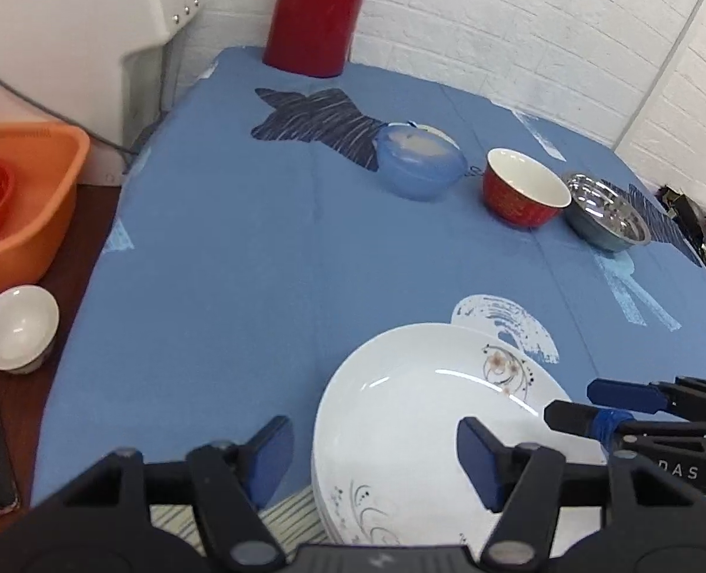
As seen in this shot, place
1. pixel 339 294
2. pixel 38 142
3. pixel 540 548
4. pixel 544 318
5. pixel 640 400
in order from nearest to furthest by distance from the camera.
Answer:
pixel 540 548, pixel 640 400, pixel 339 294, pixel 544 318, pixel 38 142

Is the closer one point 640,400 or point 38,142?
point 640,400

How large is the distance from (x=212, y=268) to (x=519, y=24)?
749mm

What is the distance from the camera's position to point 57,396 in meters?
0.22

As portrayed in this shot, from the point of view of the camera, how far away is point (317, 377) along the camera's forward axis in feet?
0.92

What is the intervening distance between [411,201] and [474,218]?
0.07m

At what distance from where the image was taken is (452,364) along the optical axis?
277 mm

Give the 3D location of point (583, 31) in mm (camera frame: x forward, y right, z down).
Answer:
(691, 451, -533)

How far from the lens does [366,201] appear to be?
0.43 meters

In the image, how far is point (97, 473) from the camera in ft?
0.25

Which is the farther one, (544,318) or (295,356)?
(544,318)

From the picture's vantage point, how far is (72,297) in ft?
1.52

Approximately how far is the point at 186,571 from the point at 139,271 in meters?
0.29

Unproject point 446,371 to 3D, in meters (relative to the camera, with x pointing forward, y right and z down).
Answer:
(0.275, 0.060, 0.055)

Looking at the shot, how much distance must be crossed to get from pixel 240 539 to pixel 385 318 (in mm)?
273

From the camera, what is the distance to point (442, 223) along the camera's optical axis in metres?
0.44

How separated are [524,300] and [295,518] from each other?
28.6cm

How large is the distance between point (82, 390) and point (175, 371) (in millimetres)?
64

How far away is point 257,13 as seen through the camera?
0.66 m

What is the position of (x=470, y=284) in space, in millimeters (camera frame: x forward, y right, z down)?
(383, 105, -2)

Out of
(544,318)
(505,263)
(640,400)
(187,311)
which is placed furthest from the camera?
(505,263)

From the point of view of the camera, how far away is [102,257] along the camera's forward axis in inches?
11.85

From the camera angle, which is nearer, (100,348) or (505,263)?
(100,348)
